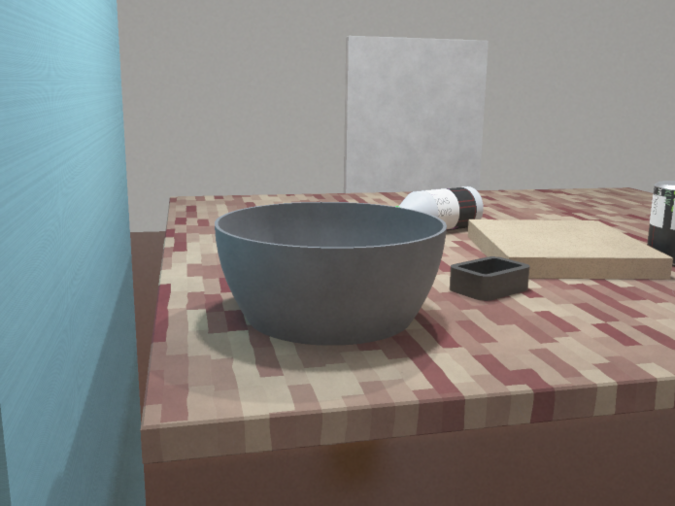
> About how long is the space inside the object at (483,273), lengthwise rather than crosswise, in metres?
0.070 meters
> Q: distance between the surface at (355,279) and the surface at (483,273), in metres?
0.294 meters
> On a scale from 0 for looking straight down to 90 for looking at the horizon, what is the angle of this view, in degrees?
76 deg
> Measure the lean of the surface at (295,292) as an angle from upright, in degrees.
15 deg
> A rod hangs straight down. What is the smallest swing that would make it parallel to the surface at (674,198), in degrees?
0 deg
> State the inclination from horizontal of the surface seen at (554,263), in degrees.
90 deg
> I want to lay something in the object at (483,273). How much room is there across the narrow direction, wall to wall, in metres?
0.044 meters
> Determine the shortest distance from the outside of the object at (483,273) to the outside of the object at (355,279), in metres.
0.063 meters
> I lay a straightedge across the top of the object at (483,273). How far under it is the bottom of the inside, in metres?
0.020 meters
